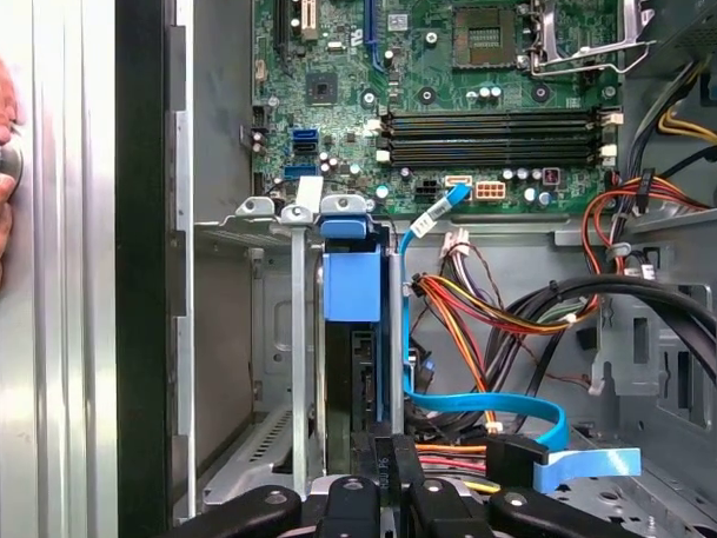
- Could you estimate how far the surface at (208, 431) is from the camera?
- approximately 0.236 metres
- distance from the surface at (30, 290) to the surface at (75, 293)?
- approximately 0.038 metres
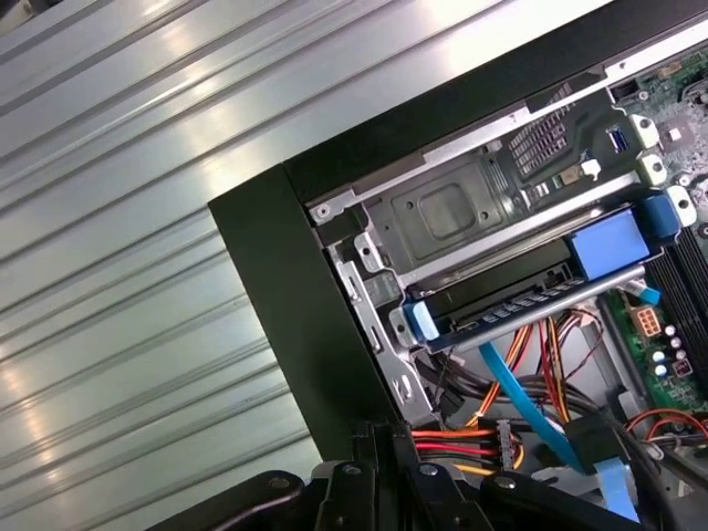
- Could you estimate how far the surface at (547, 128) is from the camera?
- approximately 0.248 metres
- distance from the disk seen at (520, 311) to the grey metal bracket seen at (465, 216)?
- approximately 0.157 metres
